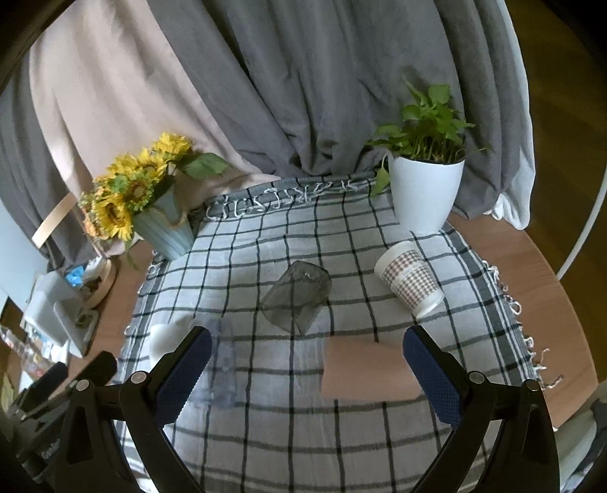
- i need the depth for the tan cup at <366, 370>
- 8.1 in
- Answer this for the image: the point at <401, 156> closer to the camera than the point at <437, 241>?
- yes
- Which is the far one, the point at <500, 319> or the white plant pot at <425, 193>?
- the white plant pot at <425, 193>
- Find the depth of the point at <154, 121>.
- 14.8 in
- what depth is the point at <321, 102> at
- 14.2 in
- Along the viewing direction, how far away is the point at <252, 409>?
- 9.9 in
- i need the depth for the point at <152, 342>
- 10.8 in
